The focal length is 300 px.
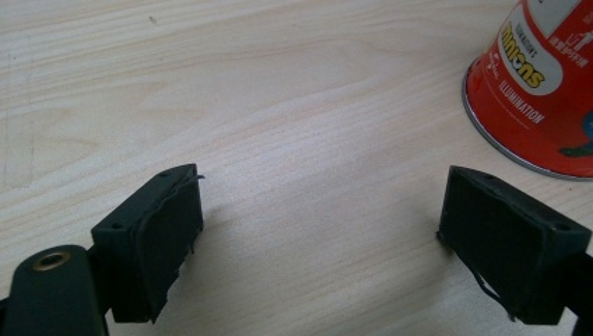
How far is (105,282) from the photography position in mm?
60

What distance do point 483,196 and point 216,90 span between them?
0.355 feet

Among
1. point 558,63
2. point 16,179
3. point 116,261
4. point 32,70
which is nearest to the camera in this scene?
point 116,261

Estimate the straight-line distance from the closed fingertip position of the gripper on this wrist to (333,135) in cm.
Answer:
2.3

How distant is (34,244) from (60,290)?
7.1 cm

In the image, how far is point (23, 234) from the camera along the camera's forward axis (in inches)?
4.01

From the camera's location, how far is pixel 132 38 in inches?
5.82

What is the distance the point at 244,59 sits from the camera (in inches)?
5.58

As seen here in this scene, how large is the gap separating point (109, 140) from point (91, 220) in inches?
1.31

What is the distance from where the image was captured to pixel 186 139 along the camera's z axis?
12.1 cm

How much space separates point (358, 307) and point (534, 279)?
0.048 meters

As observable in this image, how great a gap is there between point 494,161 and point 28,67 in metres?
0.205

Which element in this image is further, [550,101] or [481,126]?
[481,126]

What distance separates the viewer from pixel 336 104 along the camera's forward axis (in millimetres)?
130

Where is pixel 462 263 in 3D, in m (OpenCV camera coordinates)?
(0.054, 0.031, 0.099)

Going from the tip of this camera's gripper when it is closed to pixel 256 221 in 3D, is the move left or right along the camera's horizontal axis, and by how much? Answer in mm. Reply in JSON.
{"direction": "left", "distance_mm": 23}

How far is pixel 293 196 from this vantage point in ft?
0.359

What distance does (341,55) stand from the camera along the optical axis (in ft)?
0.472

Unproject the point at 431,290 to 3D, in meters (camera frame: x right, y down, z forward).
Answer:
(0.043, 0.039, 0.095)

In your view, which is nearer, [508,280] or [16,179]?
[508,280]

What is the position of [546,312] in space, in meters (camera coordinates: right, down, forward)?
(0.051, 0.030, 0.062)

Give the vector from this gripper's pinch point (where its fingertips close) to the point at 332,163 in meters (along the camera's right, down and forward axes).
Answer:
(0.004, -0.009, 0.003)

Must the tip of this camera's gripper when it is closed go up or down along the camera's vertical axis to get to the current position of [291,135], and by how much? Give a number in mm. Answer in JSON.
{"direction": "up", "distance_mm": 21}

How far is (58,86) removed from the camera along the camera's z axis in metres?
0.133

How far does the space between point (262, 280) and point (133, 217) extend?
4.9cm

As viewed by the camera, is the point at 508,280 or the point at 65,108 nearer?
the point at 508,280

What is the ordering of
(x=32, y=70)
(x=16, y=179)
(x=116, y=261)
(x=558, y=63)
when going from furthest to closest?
(x=32, y=70)
(x=16, y=179)
(x=558, y=63)
(x=116, y=261)
